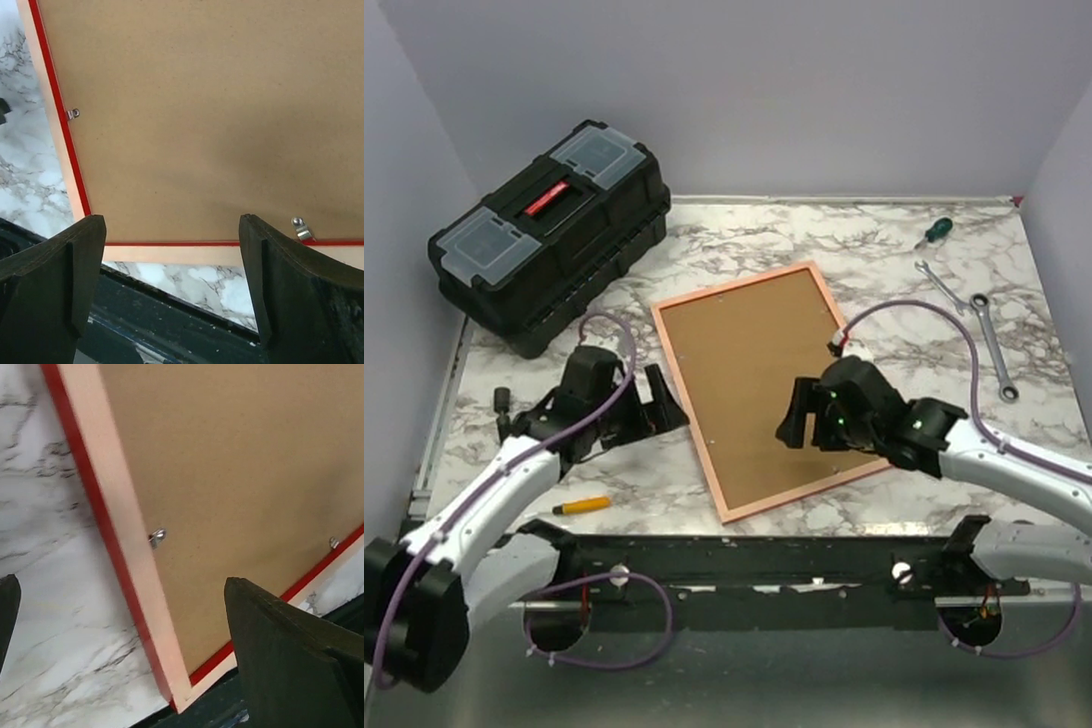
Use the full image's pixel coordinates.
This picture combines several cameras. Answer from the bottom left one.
Operator: is the small metal clip at (x=157, y=535) on the gripper's right side
Write 1 for yes and 0 for no.
Robot: 1
Operator: How far ahead of your fingertips is the small metal clip at (x=157, y=535), counting only the way the gripper faces, in mm?
Robot: 51mm
